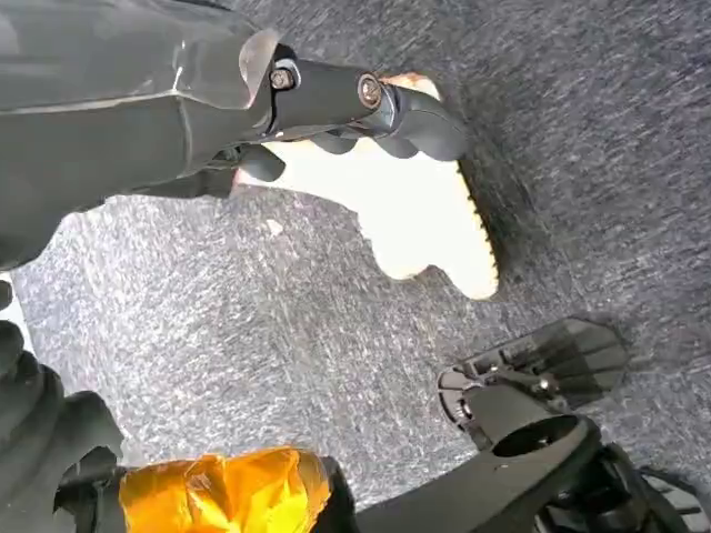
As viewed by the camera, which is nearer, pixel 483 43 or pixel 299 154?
pixel 299 154

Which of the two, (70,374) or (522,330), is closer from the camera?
(522,330)

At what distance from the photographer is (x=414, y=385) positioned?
0.706 m

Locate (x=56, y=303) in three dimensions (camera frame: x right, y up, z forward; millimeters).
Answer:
(-772, -96, 1212)

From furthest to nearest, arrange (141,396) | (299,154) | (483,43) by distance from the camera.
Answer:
(141,396) > (483,43) > (299,154)

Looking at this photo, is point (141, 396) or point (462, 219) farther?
point (141, 396)

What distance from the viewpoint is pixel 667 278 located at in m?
0.530

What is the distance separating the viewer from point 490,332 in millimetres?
639

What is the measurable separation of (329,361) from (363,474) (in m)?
0.192

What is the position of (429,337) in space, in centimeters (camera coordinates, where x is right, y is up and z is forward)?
(10.5, -10.1, 68.7)

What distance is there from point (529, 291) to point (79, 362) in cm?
109.6

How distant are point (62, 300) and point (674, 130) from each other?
4.260 feet

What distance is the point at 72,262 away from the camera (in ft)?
3.780

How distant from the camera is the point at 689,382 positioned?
0.528m

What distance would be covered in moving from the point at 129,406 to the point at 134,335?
0.176 m

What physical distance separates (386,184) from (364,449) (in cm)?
45.3

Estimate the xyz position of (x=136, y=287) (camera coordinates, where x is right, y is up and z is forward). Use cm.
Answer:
(-47.8, -4.5, 103.1)

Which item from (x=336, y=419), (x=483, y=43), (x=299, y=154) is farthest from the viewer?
(x=336, y=419)

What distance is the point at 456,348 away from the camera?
0.667 metres

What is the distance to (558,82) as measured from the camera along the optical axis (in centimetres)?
56.9

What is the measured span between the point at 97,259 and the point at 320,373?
652 mm

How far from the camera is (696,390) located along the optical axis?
1.723 ft

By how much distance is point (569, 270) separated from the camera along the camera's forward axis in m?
0.582
